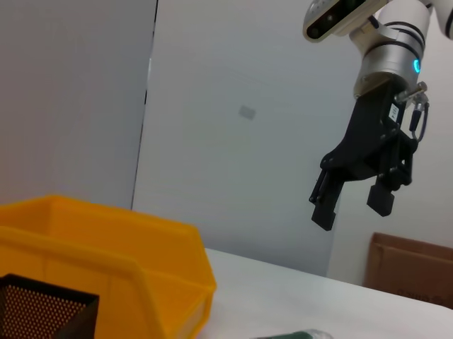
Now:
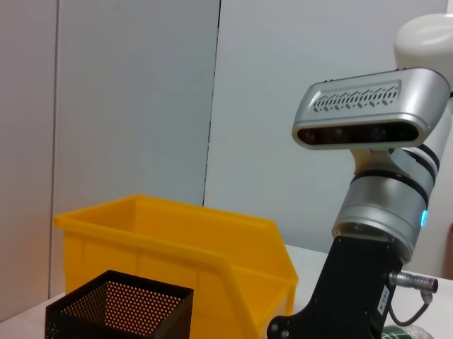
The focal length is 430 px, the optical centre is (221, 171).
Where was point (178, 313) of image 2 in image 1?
[80, 320]
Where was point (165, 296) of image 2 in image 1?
[69, 302]
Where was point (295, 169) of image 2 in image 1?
[225, 176]
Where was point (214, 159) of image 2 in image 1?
[144, 162]
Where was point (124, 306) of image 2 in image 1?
[25, 312]
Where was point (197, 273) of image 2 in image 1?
[108, 279]
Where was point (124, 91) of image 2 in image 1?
[47, 85]
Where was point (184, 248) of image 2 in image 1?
[95, 253]
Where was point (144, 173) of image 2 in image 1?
[65, 173]
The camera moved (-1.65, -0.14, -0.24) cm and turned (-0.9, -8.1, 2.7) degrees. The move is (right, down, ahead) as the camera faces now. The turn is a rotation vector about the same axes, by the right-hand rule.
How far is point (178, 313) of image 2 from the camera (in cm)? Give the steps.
Match in image 1: (80, 320)
Lens distortion: small
Corrected for the turn = (80, 320) rotated by (0.9, 8.1, -2.7) degrees = (152, 312)
Parallax in x = 152 − 178 = -26 px
Pixels from centre = 152 − 221 = -69 px
Depth = (focal length × move right − pixels from centre × move ahead) ÷ parallax = (430 × (-1.65) − (-69) × (-0.24)) ÷ (-26) = (-709.5 − 16.56) ÷ (-26) = -726.06 ÷ (-26) = 27.9 cm
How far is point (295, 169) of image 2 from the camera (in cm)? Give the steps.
Match in image 1: (225, 176)
Lens distortion: small
Corrected for the turn = (225, 176) rotated by (0.9, 8.1, -2.7) degrees = (286, 168)
Parallax in x = 286 − 295 = -9 px, too small to triangulate
Depth ≈ 85.1 cm
